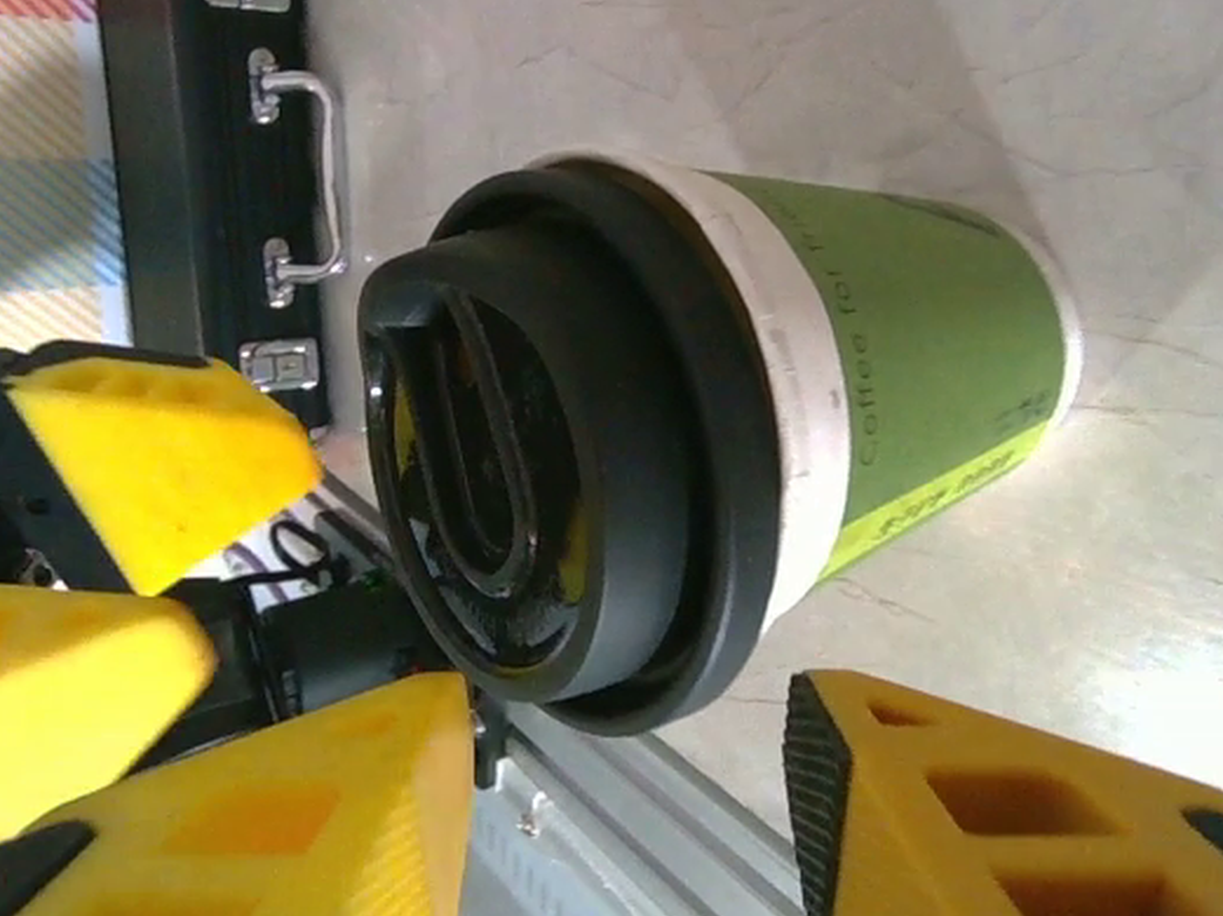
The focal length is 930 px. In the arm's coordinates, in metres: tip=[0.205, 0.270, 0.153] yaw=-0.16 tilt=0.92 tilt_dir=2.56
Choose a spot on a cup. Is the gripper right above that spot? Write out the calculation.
Cup: pixel (883, 395)
Spot straight below the gripper: (1177, 483)
Gap right in the picture ≈ -0.009 m
Gap up in the picture ≈ 0.027 m
Picture right, in the arm's axes = (cos(yaw), sin(yaw)) = (cos(-0.16), sin(-0.16)) = (0.987, -0.159)
Picture up, in the arm's axes = (-sin(yaw), cos(yaw)) = (0.159, 0.987)
Move = gap right · picture right + gap up · picture up = -0.009 · (0.987, -0.159) + 0.027 · (0.159, 0.987) = (-0.005, 0.028) m
Goal = tip + move = (0.205, 0.270) + (-0.005, 0.028) = (0.200, 0.298) m
Distance to move = √((-0.005)² + 0.028²) = 0.028 m
Lined up (within 0.02 m)? 0.028 ≥ 0.02, so no
